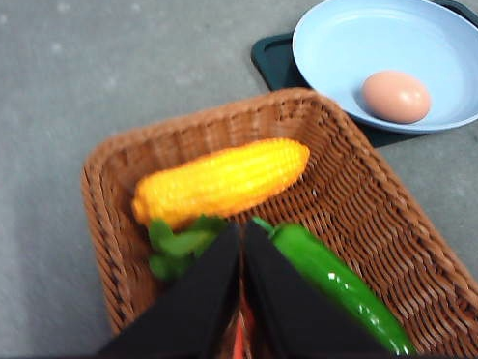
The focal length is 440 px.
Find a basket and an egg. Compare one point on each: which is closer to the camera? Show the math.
Basket: at (365, 195), depth ≈ 31.4 cm
Egg: at (396, 97), depth ≈ 38.3 cm
Comparison: 31.4 < 38.3
Answer: basket
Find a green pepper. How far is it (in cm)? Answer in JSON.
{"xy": [331, 277], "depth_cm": 27.7}
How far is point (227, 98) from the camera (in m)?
0.43
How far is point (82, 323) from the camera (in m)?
0.29
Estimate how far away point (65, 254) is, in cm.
32.4
